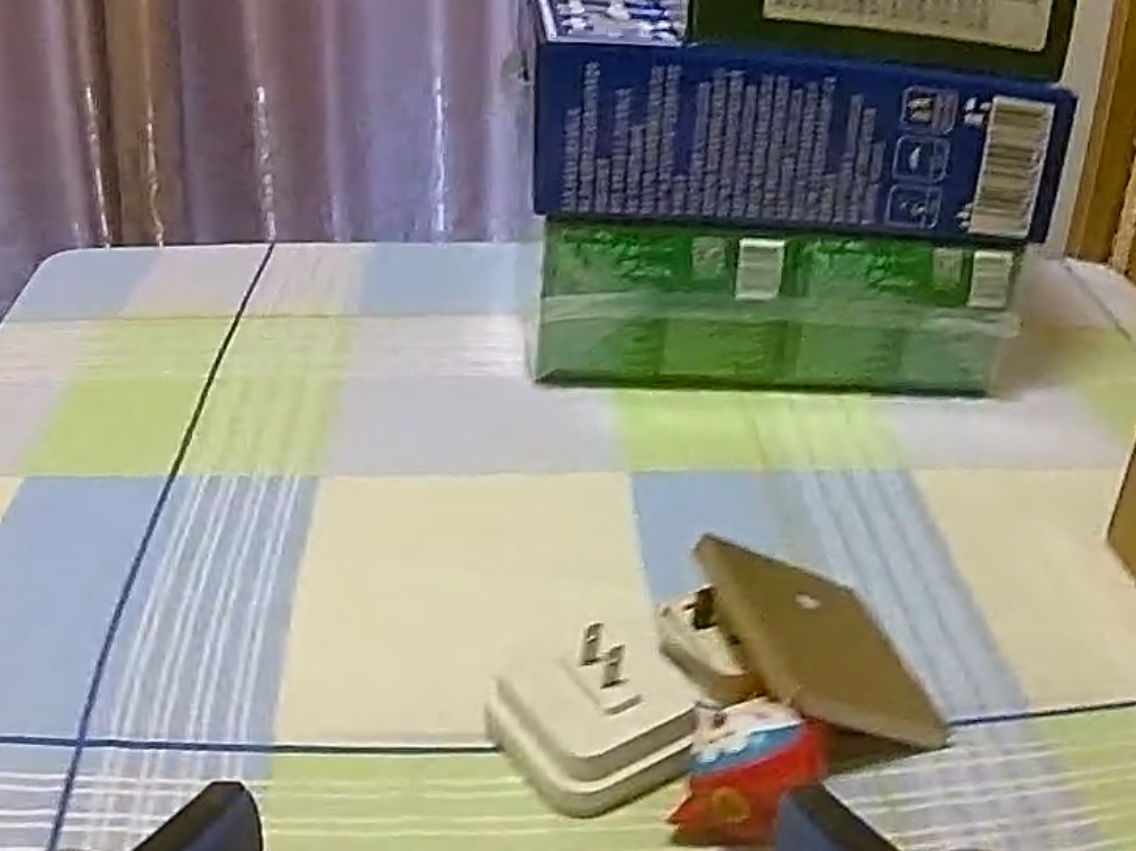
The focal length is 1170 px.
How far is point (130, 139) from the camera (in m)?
1.43
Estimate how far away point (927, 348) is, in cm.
61.2
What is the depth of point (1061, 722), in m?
0.43
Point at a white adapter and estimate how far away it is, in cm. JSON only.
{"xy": [597, 725], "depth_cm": 38.6}
